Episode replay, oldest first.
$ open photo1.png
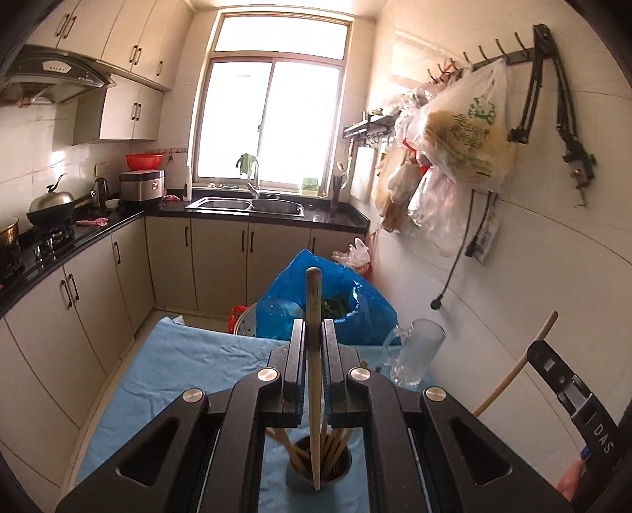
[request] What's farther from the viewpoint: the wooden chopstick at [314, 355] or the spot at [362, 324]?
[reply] Probably the spot at [362, 324].
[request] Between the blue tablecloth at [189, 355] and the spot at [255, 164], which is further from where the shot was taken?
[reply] Farther: the spot at [255, 164]
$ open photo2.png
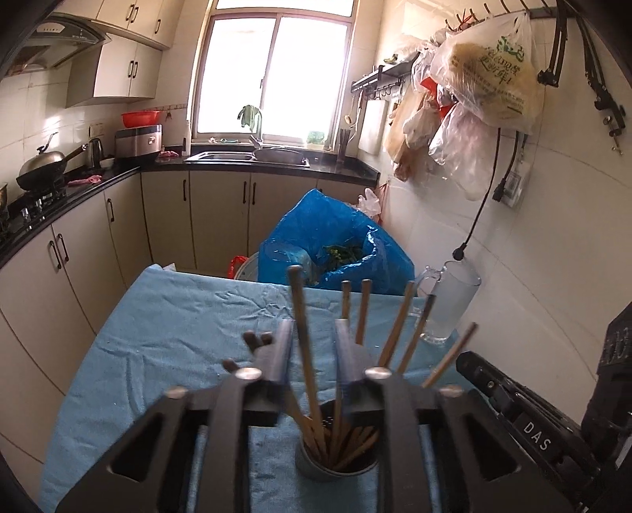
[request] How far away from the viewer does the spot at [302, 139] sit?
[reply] Approximately 1.701 m.
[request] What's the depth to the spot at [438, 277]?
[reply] It's 0.391 m away.
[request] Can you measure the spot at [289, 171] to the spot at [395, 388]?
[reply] Best guess: 1.301 m.
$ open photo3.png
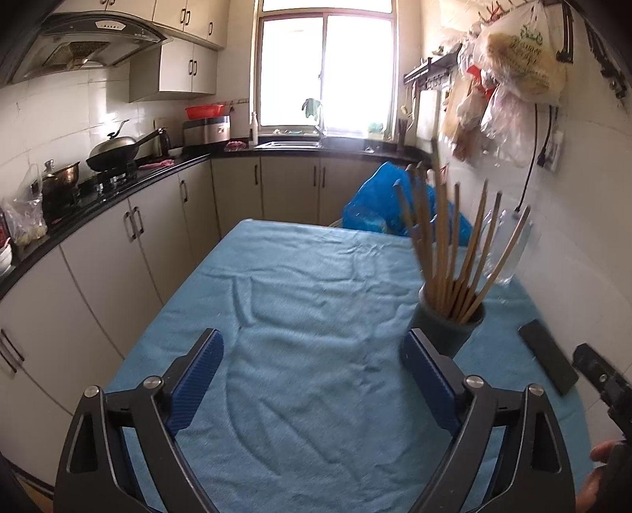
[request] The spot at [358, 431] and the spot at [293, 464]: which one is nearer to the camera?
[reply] the spot at [293, 464]
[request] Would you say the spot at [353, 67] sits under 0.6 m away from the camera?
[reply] No
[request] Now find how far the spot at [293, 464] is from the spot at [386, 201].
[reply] 0.759 m or so.
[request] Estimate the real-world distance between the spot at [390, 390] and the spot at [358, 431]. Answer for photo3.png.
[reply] About 0.064 m apart.
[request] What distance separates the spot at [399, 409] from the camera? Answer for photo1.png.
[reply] 0.061 m.
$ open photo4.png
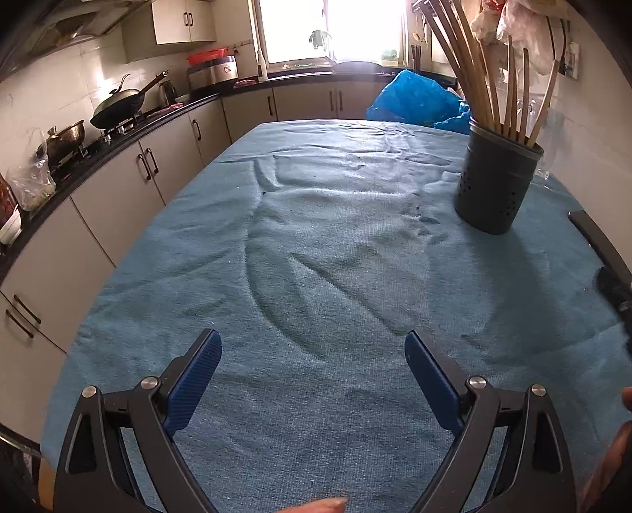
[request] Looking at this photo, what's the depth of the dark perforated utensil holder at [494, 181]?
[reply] Its depth is about 0.162 m.
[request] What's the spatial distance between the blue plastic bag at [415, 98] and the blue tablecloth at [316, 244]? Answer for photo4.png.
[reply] It comes to 0.705 m.
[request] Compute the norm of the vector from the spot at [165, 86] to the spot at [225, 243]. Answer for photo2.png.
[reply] My estimate is 1.409 m.
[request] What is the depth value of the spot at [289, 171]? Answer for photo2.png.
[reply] I'd estimate 1.239 m.
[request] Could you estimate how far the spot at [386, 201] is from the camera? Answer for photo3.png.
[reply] It's 0.764 m away.
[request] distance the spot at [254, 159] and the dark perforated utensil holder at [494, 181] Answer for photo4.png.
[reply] 0.317 m
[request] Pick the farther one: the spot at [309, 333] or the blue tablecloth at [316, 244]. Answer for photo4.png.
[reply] The farther one is the blue tablecloth at [316, 244].
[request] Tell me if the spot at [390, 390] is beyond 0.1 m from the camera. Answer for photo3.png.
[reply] Yes
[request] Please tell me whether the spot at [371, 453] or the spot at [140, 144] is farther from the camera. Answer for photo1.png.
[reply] That's the spot at [140, 144].
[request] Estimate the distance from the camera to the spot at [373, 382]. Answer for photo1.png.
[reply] The camera is 0.074 m from the spot at [373, 382].
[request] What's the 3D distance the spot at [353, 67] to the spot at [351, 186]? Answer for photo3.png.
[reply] I get 1.105 m.
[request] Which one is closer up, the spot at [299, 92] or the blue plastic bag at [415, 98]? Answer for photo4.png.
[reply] It looks like the blue plastic bag at [415, 98] is nearer.
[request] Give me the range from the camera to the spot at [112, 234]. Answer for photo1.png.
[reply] About 0.938 m from the camera.
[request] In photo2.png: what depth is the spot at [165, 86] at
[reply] I'd say 1.224 m.
